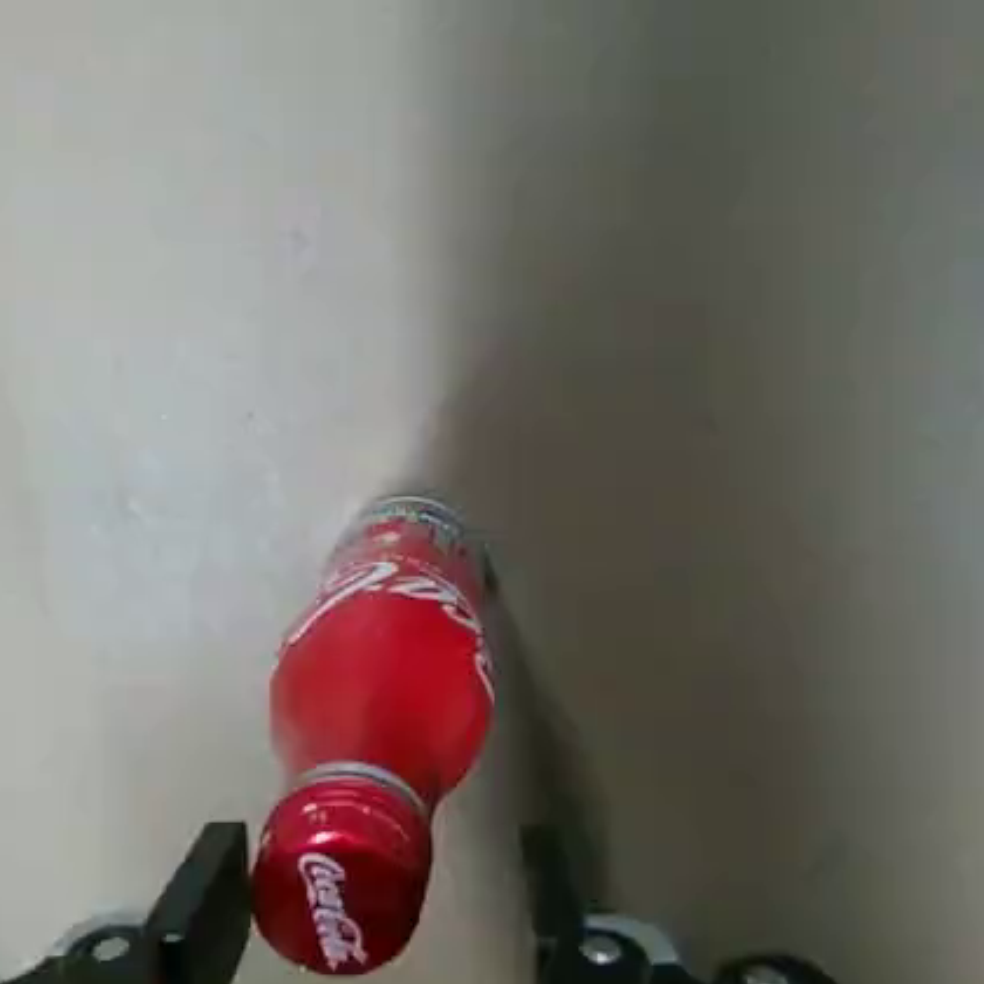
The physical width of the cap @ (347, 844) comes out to 2.8 centimeters.
